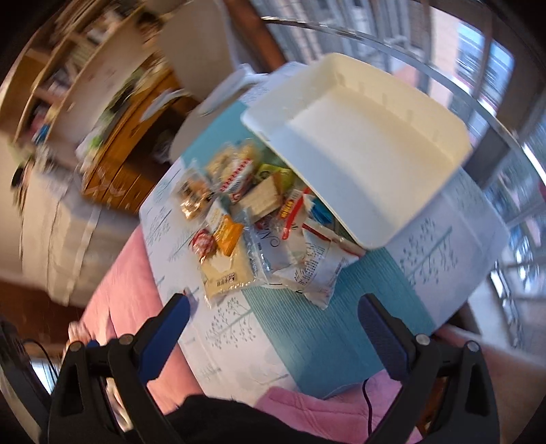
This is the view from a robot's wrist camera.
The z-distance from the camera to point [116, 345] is 2.4 in.
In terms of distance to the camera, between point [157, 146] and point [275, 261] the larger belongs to point [157, 146].
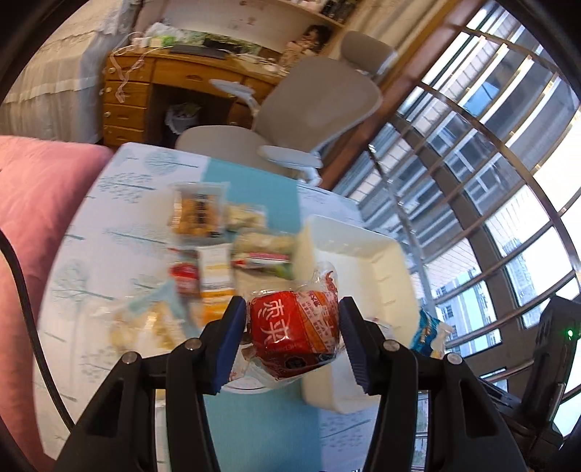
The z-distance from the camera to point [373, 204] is 31.2 in.
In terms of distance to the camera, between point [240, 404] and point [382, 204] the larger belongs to point [382, 204].
